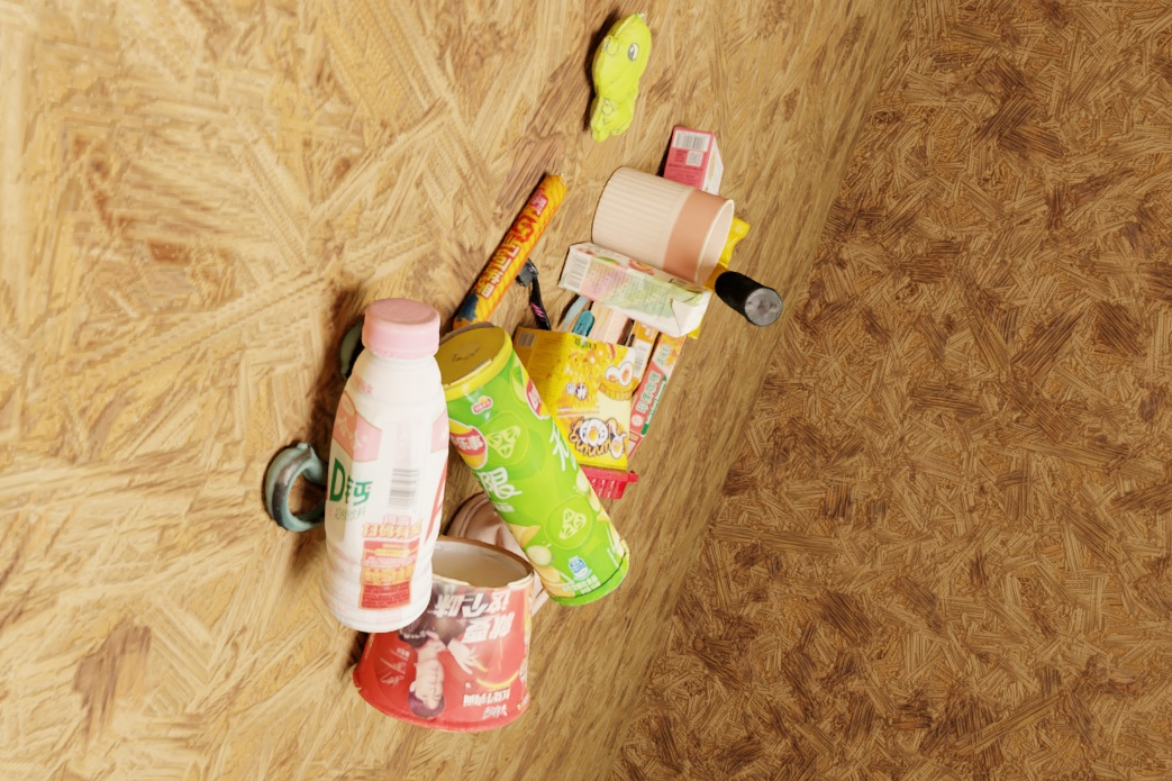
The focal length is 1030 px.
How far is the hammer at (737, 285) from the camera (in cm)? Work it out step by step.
Edge pixels: (733, 216), (778, 318)
True size across the line of sight ≈ 10.1 cm
Size in pixels = √((778 - 733)² + (318 - 216)²) = 111 px
Depth = focal length × true size / size in pixels = 1030 × 10.1 / 111 = 93.7 cm
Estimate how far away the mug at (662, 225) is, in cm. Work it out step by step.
Edge pixels: (598, 203), (725, 246)
True size across the line of sight ≈ 12.3 cm
Size in pixels = √((725 - 598)² + (246 - 203)²) = 134 px
Depth = focal length × true size / size in pixels = 1030 × 12.3 / 134 = 94.5 cm
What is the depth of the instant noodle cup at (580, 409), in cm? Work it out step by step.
Edge pixels: (529, 327), (620, 498)
True size across the line of sight ≈ 15.8 cm
Size in pixels = √((620 - 529)² + (498 - 327)²) = 194 px
Depth = focal length × true size / size in pixels = 1030 × 15.8 / 194 = 83.9 cm
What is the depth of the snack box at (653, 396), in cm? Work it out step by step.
Edge pixels: (675, 337), (627, 454)
True size across the line of sight ≈ 13.5 cm
Size in pixels = √((675 - 627)² + (454 - 337)²) = 126 px
Depth = focal length × true size / size in pixels = 1030 × 13.5 / 126 = 110.4 cm
